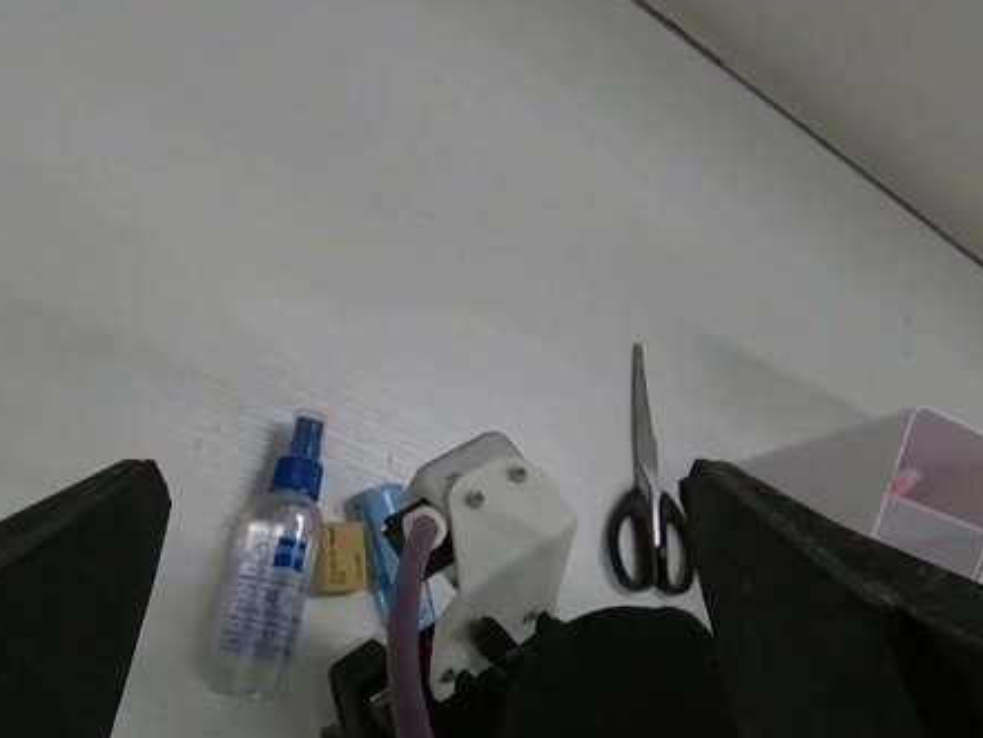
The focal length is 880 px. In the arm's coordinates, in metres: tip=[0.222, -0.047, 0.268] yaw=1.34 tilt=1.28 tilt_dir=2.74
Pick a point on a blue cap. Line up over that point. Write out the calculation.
Blue cap: pixel (299, 433)
Going straight down, the gripper lands at: (137, 610)
Error right in the picture ≈ 0.060 m
Error up in the picture ≈ 0.082 m
Picture right, in the arm's axes = (cos(yaw), sin(yaw)) = (cos(1.34), sin(1.34)) = (0.229, 0.973)
Picture up, in the arm's axes = (-sin(yaw), cos(yaw)) = (-0.973, 0.229)
Move = error right * picture right + error up * picture up = 0.060 * (0.229, 0.973) + 0.082 * (-0.973, 0.229) = (-0.066, 0.077) m
Goal = tip + move = (0.222, -0.047) + (-0.066, 0.077) = (0.156, 0.030) m
Distance to move = sqrt((-0.066)^2 + 0.077^2) = 0.101 m
Lined up before moving (within 0.02 m)? 0.101 >= 0.02, so no
